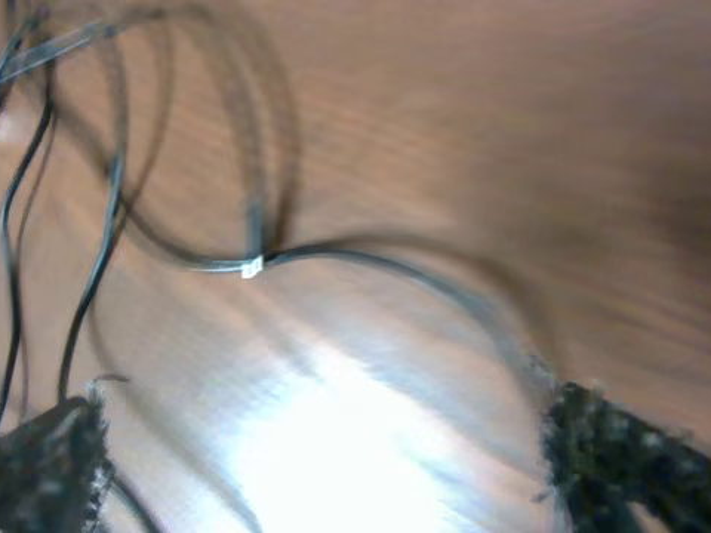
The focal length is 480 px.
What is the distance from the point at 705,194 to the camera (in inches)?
5.99

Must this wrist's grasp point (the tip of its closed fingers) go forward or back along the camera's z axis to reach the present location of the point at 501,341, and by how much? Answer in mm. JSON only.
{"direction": "forward", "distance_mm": 77}

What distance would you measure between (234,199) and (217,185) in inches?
0.50

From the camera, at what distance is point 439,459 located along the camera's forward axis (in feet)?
0.58

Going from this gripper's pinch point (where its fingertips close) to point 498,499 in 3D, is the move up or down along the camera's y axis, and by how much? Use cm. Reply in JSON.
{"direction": "down", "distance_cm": 4.5}

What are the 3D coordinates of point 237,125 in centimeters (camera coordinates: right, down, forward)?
(-5.5, -6.6, 22.0)

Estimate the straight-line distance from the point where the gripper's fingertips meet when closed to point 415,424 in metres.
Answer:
0.09

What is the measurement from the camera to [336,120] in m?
0.20

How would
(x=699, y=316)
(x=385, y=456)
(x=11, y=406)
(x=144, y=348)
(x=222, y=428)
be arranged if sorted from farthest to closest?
(x=11, y=406)
(x=144, y=348)
(x=222, y=428)
(x=385, y=456)
(x=699, y=316)

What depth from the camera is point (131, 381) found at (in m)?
0.24

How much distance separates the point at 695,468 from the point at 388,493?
13.7 cm

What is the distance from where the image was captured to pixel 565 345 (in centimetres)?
16.4

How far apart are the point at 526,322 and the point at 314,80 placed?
0.13m

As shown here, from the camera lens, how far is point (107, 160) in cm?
25.3

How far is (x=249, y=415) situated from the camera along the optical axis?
0.683 feet

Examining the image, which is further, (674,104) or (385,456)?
(385,456)

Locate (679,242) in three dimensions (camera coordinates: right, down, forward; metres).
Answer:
(0.097, -0.007, 0.154)

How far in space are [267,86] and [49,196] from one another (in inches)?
6.24

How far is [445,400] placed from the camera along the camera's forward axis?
0.18 m

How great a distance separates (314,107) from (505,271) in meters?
0.10

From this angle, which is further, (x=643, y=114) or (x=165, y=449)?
(x=165, y=449)

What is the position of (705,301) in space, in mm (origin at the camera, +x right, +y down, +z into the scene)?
(103, 10, 151)

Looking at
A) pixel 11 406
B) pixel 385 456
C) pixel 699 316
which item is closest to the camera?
pixel 699 316

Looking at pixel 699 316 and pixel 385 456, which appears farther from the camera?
pixel 385 456

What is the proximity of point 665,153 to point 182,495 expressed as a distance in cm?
23.6

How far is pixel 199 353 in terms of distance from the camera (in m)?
0.22

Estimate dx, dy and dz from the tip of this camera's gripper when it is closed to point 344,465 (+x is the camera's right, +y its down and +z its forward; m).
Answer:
(0.004, 0.044, 0.095)
